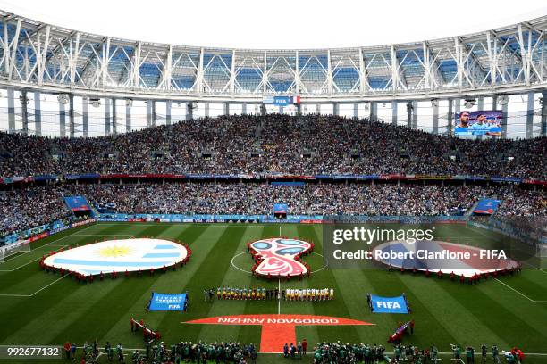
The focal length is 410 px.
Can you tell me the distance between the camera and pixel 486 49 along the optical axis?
57.5 metres

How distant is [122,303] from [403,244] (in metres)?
22.1

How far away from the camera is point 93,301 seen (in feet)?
87.5

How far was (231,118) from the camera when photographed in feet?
251

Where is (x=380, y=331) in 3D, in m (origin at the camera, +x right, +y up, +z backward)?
(5.89, -8.26, -22.53)

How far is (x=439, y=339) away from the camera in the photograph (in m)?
21.8

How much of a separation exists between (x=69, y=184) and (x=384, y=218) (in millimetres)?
46300

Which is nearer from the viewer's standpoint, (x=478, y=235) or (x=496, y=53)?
(x=478, y=235)

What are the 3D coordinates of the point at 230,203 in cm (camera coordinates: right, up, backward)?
(-621, -313, -5847)

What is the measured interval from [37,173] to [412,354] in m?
55.9

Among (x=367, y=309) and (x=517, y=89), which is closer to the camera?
(x=367, y=309)

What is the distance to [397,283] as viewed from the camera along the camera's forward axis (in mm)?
30156

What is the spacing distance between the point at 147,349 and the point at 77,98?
213 ft

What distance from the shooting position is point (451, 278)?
101 ft

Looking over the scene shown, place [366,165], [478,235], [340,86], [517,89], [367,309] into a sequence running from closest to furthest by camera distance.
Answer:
[367,309] → [478,235] → [517,89] → [366,165] → [340,86]

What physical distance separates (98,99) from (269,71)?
92.1ft

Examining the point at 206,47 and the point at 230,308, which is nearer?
the point at 230,308

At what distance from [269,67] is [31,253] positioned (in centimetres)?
5092

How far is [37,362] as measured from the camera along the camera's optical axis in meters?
19.6

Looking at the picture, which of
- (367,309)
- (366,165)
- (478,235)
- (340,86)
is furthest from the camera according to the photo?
(340,86)

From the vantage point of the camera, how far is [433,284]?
3002 cm

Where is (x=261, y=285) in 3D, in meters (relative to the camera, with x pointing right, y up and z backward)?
(-0.87, -7.48, -29.33)

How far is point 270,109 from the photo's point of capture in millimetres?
72688
